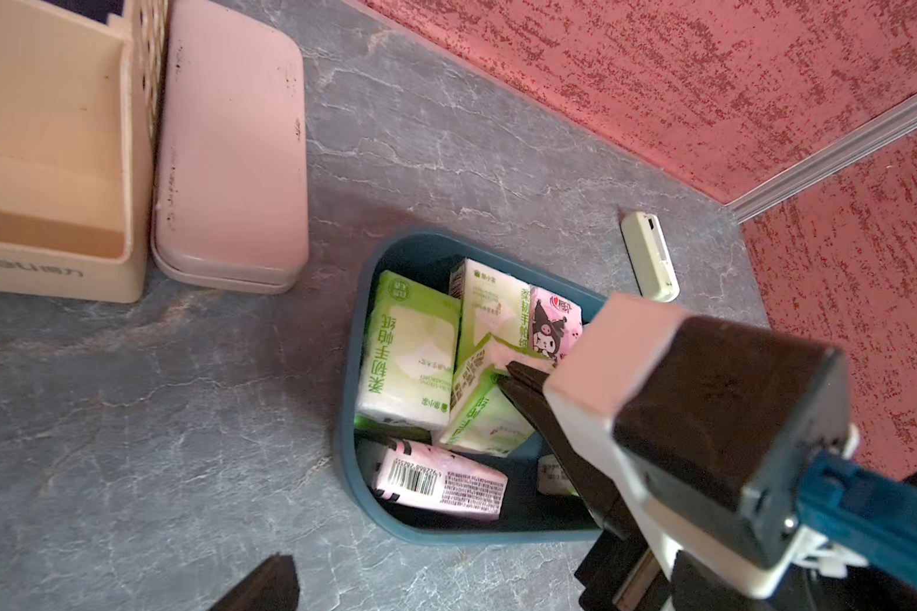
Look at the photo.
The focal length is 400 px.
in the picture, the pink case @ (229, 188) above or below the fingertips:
Above.
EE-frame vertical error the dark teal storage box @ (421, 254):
Up by 2.7 cm.
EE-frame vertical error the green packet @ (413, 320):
Up by 0.3 cm.
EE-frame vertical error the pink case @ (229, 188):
Up by 6.4 cm.
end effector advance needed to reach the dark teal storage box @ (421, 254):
17.5 cm.
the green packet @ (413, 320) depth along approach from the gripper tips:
13.7 cm.
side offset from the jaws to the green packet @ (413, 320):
Left by 3.9 cm.
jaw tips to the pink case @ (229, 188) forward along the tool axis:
16.2 cm.
